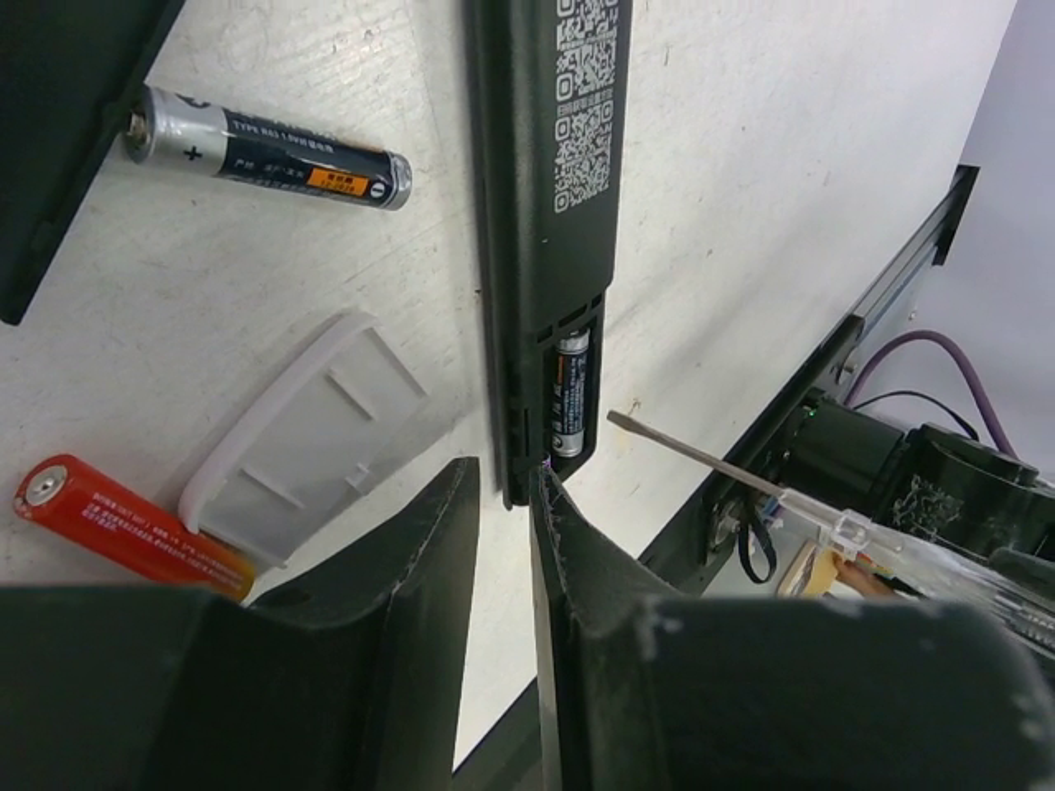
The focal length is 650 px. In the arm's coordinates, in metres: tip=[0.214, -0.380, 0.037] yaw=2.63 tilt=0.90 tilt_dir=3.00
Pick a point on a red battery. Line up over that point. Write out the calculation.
Red battery: at (63, 495)
Spot straight below the gripper: (440, 440)
Gap right in the picture ≈ -0.074 m
Gap up in the picture ≈ 0.038 m, after correcting for the viewing angle (in raw pixels, the point is below the landing spot)
Picture right, in the arm's axes = (cos(yaw), sin(yaw)) = (cos(2.63), sin(2.63)) = (-0.872, 0.490)
Picture up, in the arm's axes = (-sin(yaw), cos(yaw)) = (-0.490, -0.872)
Move = gap right × picture right + gap up × picture up = -0.074 × (-0.872, 0.490) + 0.038 × (-0.490, -0.872) = (0.046, -0.069) m
Target = tip + move = (0.214, -0.380) + (0.046, -0.069) = (0.260, -0.449) m
Length of the move = √(0.046² + (-0.069)²) = 0.083 m
Lined up before moving (within 0.02 m)? 0.083 ≥ 0.02, so no
